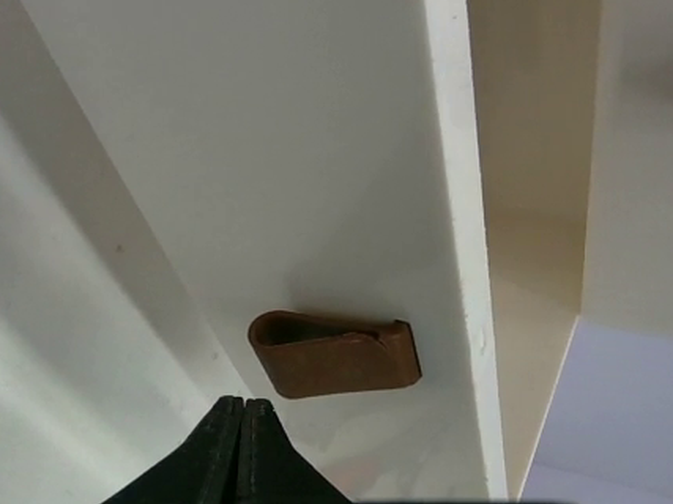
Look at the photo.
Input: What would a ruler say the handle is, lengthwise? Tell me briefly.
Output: It measures roughly 3.5 cm.
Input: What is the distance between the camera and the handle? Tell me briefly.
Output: About 13.4 cm from the camera.
